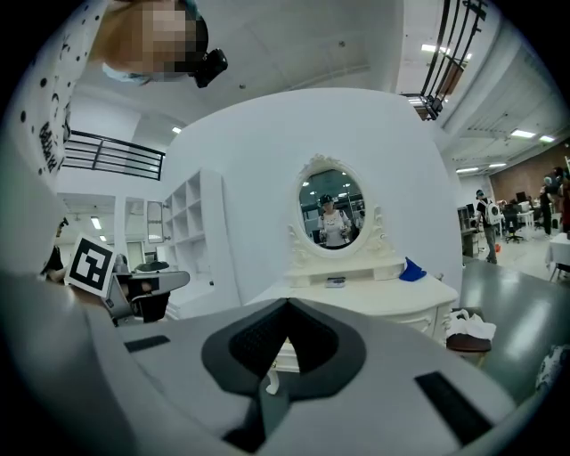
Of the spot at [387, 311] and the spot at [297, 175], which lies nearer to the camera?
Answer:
the spot at [387, 311]
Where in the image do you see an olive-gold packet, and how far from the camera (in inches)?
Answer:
olive-gold packet not found
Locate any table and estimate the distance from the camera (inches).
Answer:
[392, 299], 16.8 inches
